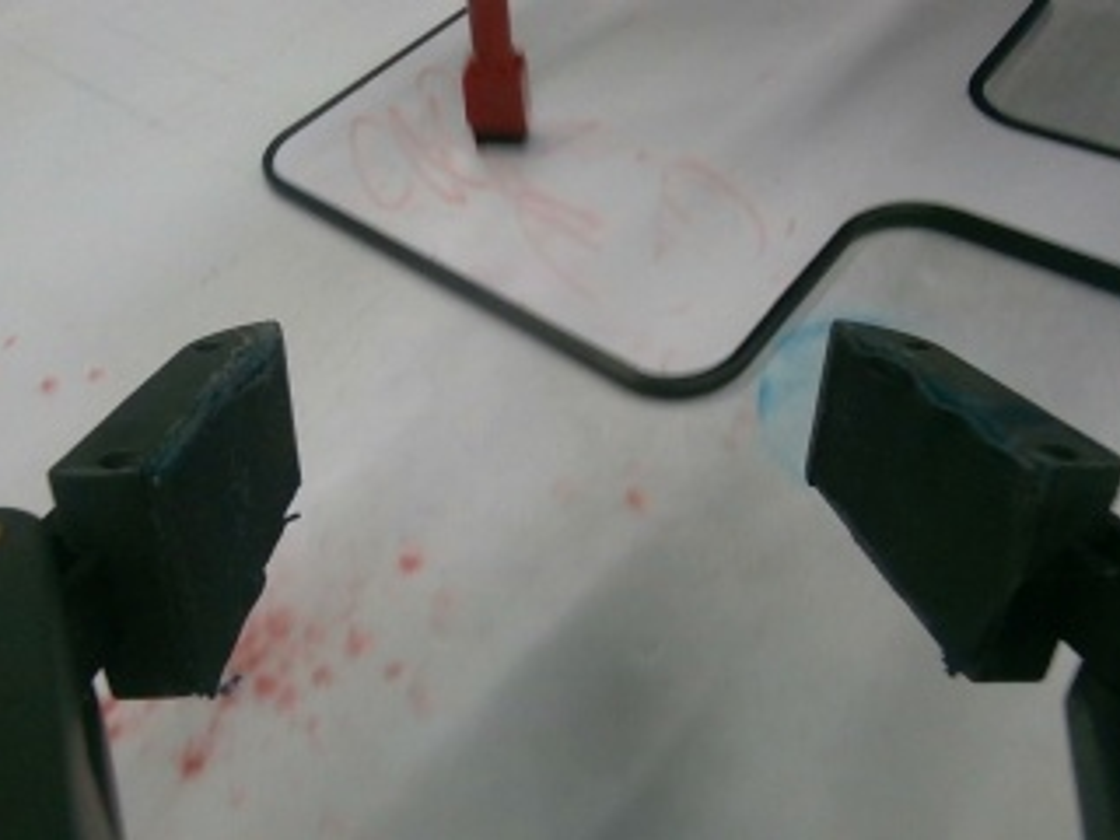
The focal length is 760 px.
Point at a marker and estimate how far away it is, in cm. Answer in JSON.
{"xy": [495, 92], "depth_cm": 21.0}
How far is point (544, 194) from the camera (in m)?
0.20
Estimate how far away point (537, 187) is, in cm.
20.5
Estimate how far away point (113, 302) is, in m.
0.20
